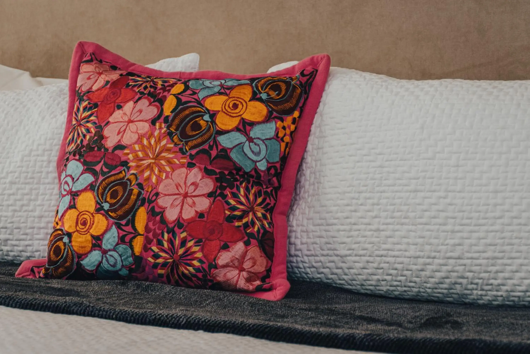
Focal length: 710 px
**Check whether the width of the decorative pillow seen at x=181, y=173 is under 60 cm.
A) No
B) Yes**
B)

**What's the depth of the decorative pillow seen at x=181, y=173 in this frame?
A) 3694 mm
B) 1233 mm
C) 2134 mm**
B)

